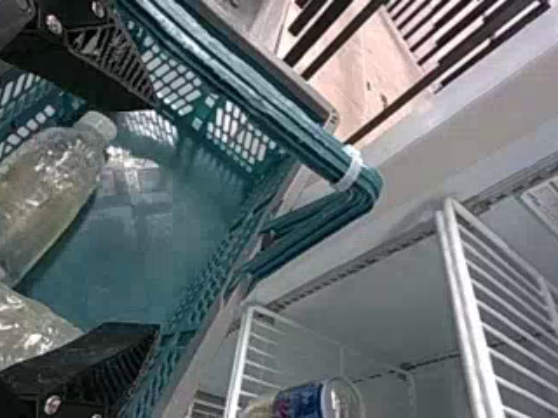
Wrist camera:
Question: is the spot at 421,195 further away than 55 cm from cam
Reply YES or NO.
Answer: NO

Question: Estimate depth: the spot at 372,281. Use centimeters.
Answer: It's 39.4 cm away.

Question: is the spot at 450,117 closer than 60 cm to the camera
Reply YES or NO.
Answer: YES

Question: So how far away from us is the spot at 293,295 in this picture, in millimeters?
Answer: Looks like 435 mm.

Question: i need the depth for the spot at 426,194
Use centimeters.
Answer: About 29.6 cm.

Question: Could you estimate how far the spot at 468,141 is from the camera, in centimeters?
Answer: Approximately 25.9 cm.

